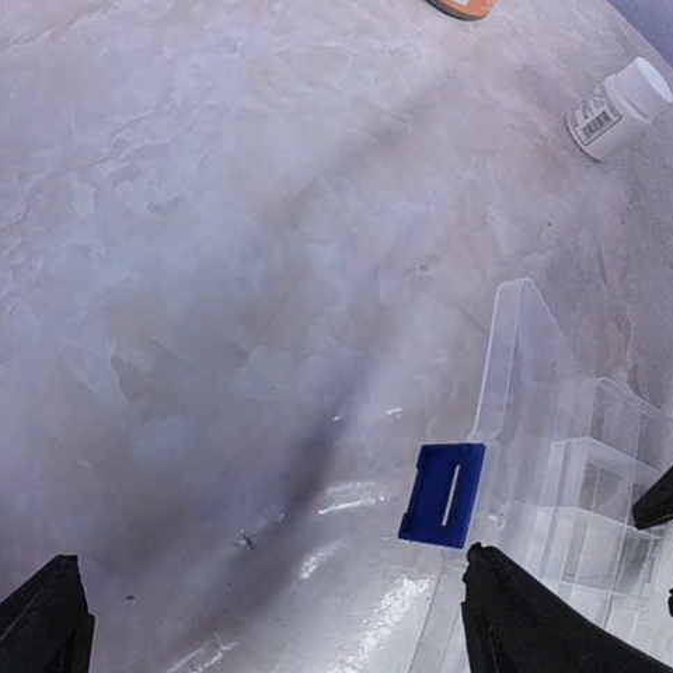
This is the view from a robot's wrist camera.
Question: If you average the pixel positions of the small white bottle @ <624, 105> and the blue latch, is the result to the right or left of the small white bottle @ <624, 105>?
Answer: left

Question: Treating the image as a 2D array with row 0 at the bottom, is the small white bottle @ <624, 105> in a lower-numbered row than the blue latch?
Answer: no

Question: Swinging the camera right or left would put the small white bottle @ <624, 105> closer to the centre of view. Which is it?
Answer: right

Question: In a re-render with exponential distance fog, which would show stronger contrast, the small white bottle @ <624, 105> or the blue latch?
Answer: the blue latch

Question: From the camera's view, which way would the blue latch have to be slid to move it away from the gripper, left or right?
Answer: right

